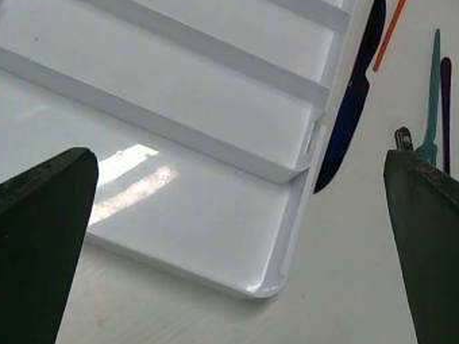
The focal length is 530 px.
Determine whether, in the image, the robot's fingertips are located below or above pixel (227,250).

above

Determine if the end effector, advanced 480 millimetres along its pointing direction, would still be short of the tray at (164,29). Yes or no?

no

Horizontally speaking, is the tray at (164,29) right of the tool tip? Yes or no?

no

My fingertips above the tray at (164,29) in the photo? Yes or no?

no

